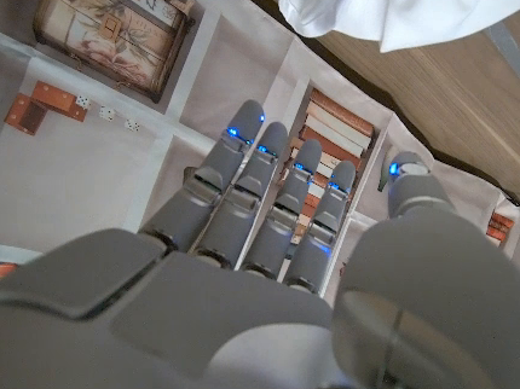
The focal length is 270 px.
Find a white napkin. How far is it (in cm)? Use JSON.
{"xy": [405, 13], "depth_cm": 17.8}
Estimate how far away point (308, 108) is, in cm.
43.1
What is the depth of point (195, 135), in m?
0.370
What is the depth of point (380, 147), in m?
0.491
